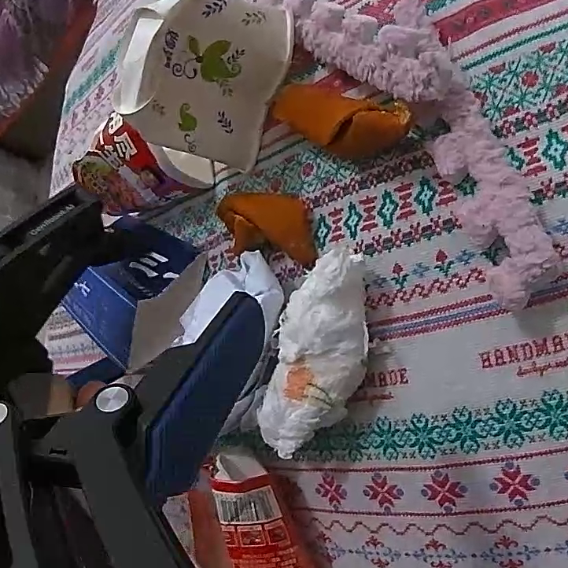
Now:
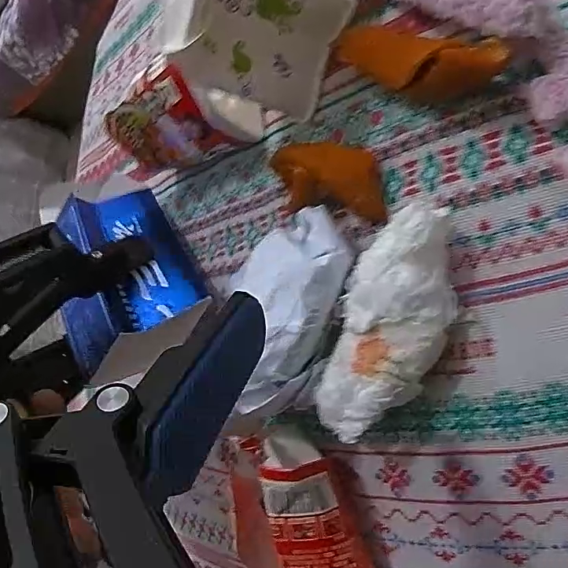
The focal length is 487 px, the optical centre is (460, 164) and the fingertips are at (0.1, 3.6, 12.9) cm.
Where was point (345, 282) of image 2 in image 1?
[279, 317]
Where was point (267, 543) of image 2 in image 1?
[222, 549]
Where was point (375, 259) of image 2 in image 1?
[301, 298]
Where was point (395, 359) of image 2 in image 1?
[320, 386]
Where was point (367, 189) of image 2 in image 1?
[299, 235]
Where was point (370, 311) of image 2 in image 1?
[297, 344]
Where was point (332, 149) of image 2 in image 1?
[269, 198]
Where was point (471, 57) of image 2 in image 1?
[380, 120]
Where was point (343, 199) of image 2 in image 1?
[278, 244]
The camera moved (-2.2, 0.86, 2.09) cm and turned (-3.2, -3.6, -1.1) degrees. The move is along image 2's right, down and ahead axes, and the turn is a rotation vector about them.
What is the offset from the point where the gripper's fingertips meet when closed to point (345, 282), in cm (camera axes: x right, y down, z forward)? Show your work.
Match in image 1: (279, 317)
Lens distortion: too large to triangulate
Estimated depth ≈ 16.8 cm
Right of the camera ≈ -4.1 cm
Down from the camera ≈ 4.2 cm
Offset = (right, down, depth) − fingertips = (-4.1, 4.2, 16.8) − (0.1, 3.6, 12.9) = (-4.2, 0.6, 3.9) cm
If I closed now, would that point be between the fingertips? no
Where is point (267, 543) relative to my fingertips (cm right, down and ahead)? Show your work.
Match in image 1: (222, 549)
Lens distortion: too large to triangulate
Estimated depth ≈ 14.0 cm
Right of the camera ≈ -7.8 cm
Down from the camera ≈ 15.3 cm
Offset = (right, down, depth) − fingertips = (-7.8, 15.3, 14.0) − (0.1, 3.6, 12.9) = (-7.9, 11.7, 1.1) cm
If I closed now, would that point be between the fingertips? no
